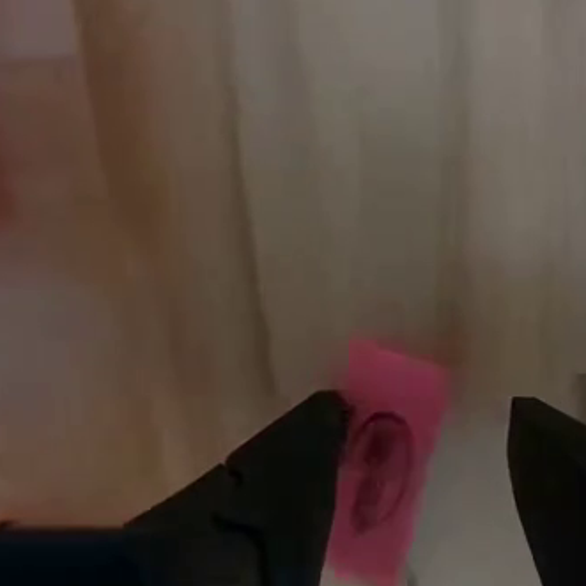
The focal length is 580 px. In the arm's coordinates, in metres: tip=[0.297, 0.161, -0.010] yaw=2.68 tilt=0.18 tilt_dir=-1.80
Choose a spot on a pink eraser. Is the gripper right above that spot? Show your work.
Pink eraser: at (381, 464)
Going straight down, the gripper lands at: (433, 423)
Offset right in the picture ≈ -0.009 m
Offset up in the picture ≈ -0.006 m
Picture right, in the arm's axes = (cos(yaw), sin(yaw)) = (cos(2.68), sin(2.68)) = (-0.895, 0.445)
Picture up, in the arm's axes = (-sin(yaw), cos(yaw)) = (-0.445, -0.895)
Move = offset right × picture right + offset up × picture up = -0.009 × (-0.895, 0.445) + (-0.006) × (-0.445, -0.895) = (0.011, 0.001) m
New position = tip + move = (0.297, 0.161) + (0.011, 0.001) = (0.308, 0.162) m
Distance to move = √(0.011² + 0.001²) = 0.011 m
Lined up (within 0.02 m)? 0.011 < 0.02, so yes
